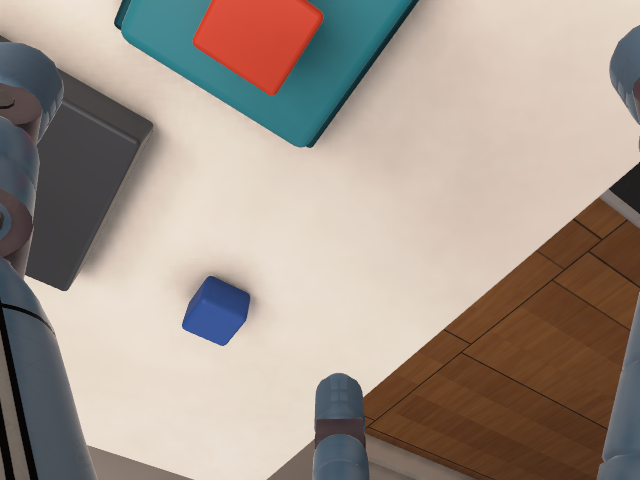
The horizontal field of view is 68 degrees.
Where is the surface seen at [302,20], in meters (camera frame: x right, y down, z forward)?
(-0.008, -0.095, 0.206)

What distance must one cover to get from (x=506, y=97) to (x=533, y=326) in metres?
1.36

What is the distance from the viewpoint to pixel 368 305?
500mm

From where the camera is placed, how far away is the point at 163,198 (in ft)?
1.39

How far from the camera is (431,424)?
6.114 feet

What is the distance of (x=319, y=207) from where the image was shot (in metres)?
0.43

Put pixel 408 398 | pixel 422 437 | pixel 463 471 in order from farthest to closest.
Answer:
1. pixel 463 471
2. pixel 422 437
3. pixel 408 398

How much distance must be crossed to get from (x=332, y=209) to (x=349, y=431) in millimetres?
288

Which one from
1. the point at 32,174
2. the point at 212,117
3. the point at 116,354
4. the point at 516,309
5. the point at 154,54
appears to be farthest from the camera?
the point at 516,309

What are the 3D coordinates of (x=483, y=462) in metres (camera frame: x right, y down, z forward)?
(0.693, 0.944, 2.022)

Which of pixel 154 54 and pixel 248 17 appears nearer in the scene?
pixel 248 17

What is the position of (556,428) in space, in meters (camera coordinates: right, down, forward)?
(0.933, 0.743, 1.880)

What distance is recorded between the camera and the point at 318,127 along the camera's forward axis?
30.5cm

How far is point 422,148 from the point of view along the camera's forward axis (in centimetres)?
39.7

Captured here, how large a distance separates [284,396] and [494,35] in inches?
17.78

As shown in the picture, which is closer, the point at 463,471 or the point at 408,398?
the point at 408,398

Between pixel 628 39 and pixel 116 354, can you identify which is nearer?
pixel 628 39

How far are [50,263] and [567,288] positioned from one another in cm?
144.4

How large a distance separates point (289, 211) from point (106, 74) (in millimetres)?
182

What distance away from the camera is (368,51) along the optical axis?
0.28m

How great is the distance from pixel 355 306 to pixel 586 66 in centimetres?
29.5

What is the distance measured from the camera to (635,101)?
0.295 ft

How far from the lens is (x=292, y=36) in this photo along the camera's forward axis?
0.21 meters
